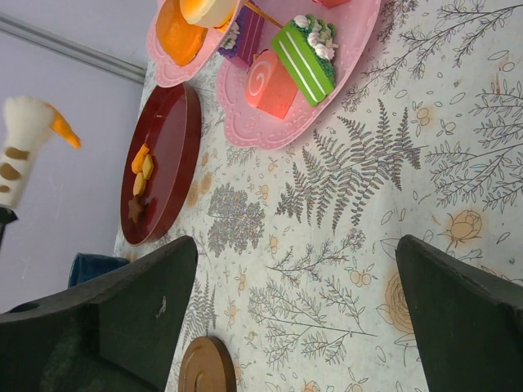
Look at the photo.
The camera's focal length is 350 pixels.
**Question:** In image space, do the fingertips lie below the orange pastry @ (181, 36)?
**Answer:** yep

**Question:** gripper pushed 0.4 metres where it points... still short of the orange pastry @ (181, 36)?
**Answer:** nope

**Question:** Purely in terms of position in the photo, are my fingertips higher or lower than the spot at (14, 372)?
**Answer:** higher

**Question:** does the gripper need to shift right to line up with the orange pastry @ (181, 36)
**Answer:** nope

